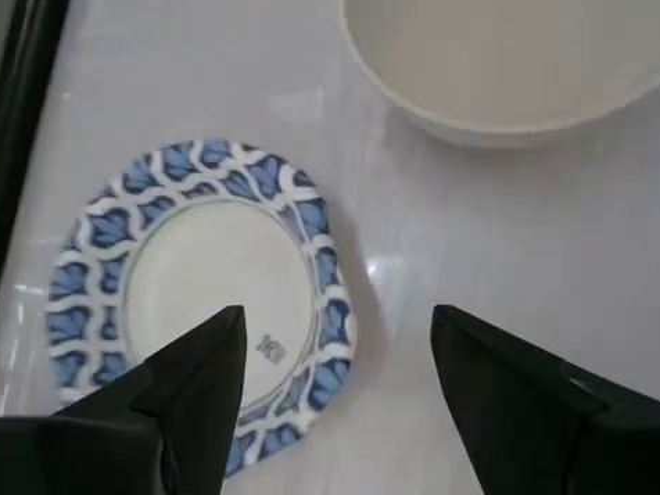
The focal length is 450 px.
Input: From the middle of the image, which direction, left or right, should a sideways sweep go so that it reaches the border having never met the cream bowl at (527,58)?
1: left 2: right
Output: 1: left
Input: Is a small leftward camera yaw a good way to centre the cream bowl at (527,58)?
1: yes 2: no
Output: 2: no
